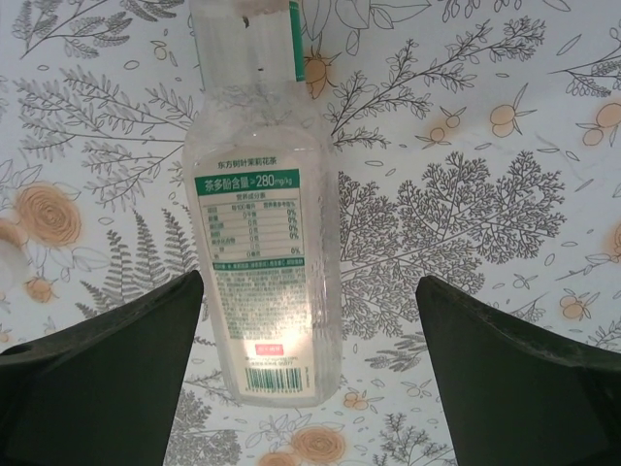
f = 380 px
Input: Which side of the white cap near [14, 262] is its far side from the gripper, right or left, as the camera sees it?
Output: left
Input: If a robot cleared objects in order of distance from the camera, nearest first, would the bottle near [259, 174] be cleared before the white cap near [14, 262]?
Output: yes
Input: If the bottle near [259, 174] drifted to the right in the image, would it gain clearance from the white cap near [14, 262]?
Output: yes
